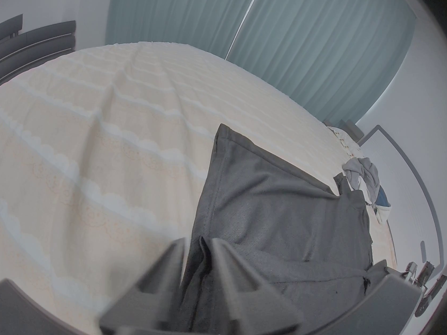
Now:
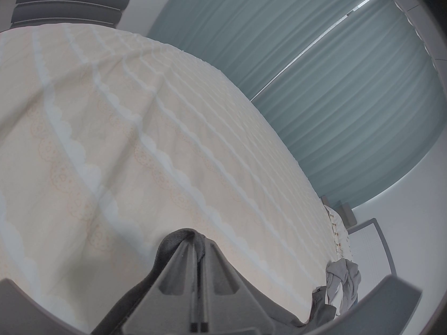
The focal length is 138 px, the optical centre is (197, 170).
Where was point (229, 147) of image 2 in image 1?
[227, 92]
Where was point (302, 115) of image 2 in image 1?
[277, 54]
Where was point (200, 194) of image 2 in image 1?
[224, 114]
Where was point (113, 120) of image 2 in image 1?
[161, 91]
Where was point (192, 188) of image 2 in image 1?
[218, 112]
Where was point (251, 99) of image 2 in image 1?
[226, 57]
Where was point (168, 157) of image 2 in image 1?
[198, 101]
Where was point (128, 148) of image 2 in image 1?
[179, 100]
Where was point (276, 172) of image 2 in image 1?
[268, 102]
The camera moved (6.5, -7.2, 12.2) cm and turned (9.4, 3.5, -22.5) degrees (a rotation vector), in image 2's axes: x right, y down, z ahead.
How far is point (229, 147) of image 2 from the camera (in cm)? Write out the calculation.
Same point in image 1: (227, 92)
Lens distortion: too large to triangulate
Depth by eye ≈ 27.0 cm
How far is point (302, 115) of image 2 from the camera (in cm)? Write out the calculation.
Same point in image 1: (277, 54)
Lens distortion: too large to triangulate
Depth by eye ≈ 103.4 cm
